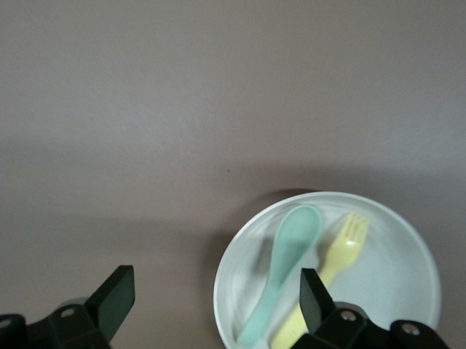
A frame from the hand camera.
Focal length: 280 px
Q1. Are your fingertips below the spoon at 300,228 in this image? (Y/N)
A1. Y

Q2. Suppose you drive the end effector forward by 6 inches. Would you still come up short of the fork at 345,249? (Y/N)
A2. N

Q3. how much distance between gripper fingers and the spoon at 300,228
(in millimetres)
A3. 117

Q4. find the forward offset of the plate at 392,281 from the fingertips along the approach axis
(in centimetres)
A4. 10.4

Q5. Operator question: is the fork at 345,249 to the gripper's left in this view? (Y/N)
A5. N

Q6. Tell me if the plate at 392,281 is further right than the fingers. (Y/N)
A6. Y

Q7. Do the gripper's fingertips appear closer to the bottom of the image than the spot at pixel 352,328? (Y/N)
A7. N

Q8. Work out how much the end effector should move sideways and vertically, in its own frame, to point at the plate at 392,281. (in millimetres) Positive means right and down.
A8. (163, 48)

